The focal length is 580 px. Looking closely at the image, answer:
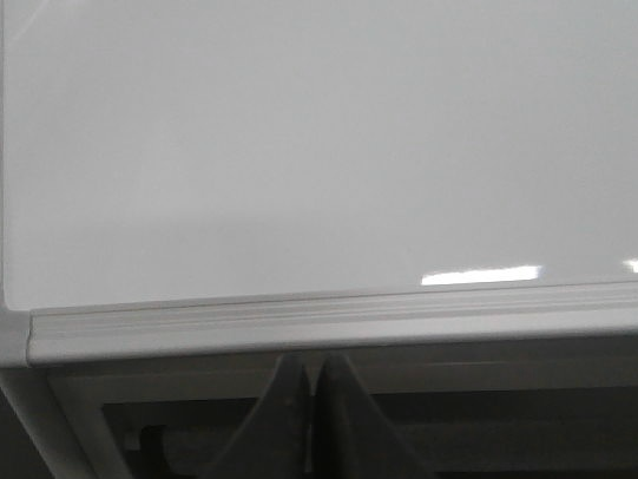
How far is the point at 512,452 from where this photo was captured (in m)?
0.290

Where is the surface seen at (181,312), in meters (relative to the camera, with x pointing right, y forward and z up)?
(-0.053, 0.224, -0.028)

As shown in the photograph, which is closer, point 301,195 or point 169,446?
point 301,195

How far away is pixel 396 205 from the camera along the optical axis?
0.709 feet

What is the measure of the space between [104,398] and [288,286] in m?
0.116

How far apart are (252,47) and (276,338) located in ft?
0.368

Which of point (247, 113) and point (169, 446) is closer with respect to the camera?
point (247, 113)

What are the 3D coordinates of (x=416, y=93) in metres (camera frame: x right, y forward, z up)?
(0.036, 0.216, 0.054)

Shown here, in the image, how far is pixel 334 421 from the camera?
0.087 m

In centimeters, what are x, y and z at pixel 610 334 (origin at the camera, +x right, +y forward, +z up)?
(10.0, 20.2, -3.2)

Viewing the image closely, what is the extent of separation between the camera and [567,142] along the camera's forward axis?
0.208 metres

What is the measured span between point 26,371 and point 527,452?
240 millimetres

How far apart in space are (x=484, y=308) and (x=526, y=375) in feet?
0.134

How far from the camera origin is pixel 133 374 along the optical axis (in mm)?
249

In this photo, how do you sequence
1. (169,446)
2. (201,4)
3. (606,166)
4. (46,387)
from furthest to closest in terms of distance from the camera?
(169,446)
(46,387)
(201,4)
(606,166)

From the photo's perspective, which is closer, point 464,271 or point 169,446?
point 464,271

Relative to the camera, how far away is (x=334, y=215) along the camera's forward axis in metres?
0.219

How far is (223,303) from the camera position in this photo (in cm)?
22.2

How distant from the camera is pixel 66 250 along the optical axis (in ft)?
0.759

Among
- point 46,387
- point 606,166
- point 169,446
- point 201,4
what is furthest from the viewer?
point 169,446

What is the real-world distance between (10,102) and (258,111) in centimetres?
10.4

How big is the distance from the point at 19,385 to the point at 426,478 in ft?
0.826

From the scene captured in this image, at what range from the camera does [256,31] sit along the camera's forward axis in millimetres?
226
